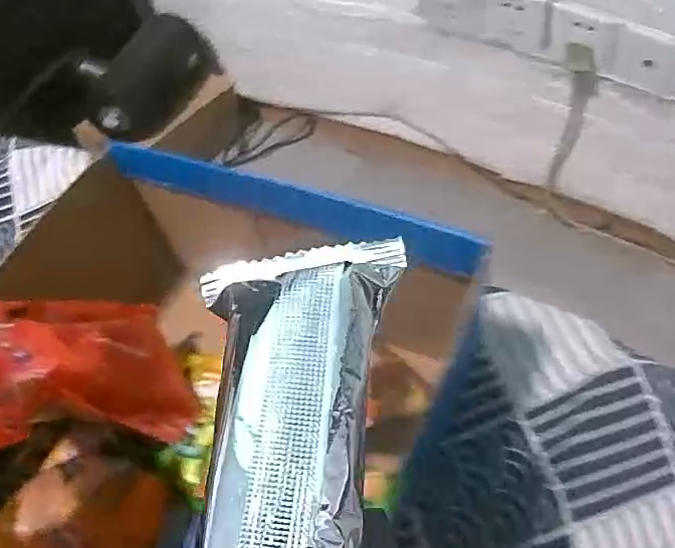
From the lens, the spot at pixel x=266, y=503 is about 10.2 centimeters away.
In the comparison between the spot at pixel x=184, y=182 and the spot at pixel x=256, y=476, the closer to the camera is the spot at pixel x=256, y=476.
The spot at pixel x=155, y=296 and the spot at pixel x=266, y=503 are 32.4 centimeters apart.
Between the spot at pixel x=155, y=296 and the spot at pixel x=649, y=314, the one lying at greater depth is the spot at pixel x=649, y=314.
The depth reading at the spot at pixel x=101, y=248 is 35.7 centimeters.
